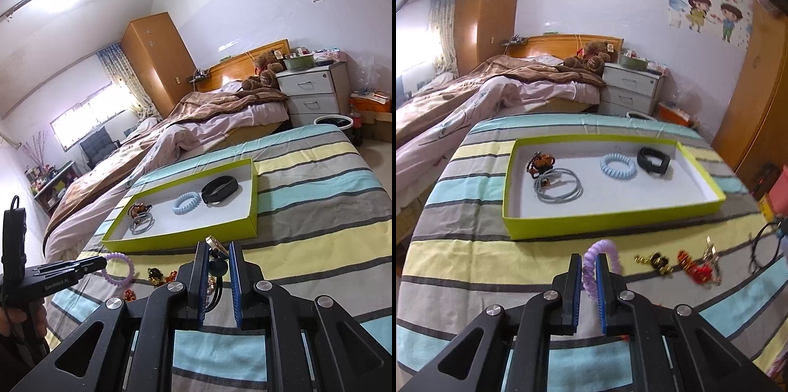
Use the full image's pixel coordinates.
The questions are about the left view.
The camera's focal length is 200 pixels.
please estimate depth for the point at (x=347, y=178)
Answer in millimeters. No need to be exact. Use a full sentence.
=> The distance from the camera to the point at (x=347, y=178) is 217mm.
What's the range from the camera to the dark round bead @ (x=217, y=266), in millimeters? No need to be exact. Use a full sentence.
=> In camera coordinates, the dark round bead @ (x=217, y=266) has a depth of 113mm.
How far does the point at (x=286, y=239) lie from the point of view of this shot, in millimeters? No need to be exact. Tell me briefly.
=> Measured from the camera, the point at (x=286, y=239) is 203mm away.
Could you estimate how far the point at (x=124, y=56) is from the camera, in millimeters? No need to be exact. Use a full sentence.
=> The image puts the point at (x=124, y=56) at a depth of 2392mm.
Please report the distance between the lens and the point at (x=294, y=158). Answer in millimeters. No need to be exact. Use a full sentence.
=> The camera sees the point at (x=294, y=158) at a depth of 320mm.
quick check: the point at (x=83, y=119) or the point at (x=213, y=112) closer to cam? Use a full sentence.
=> For the point at (x=83, y=119) versus the point at (x=213, y=112), closer to the camera is the point at (x=213, y=112).
I need the actual distance from the dark round bead @ (x=217, y=266) to the point at (x=124, y=56), not the on-screen one. Answer in millimeters. No need to be exact. Use a full sentence.
=> The direct distance between the dark round bead @ (x=217, y=266) and the point at (x=124, y=56) works out to 3382mm.
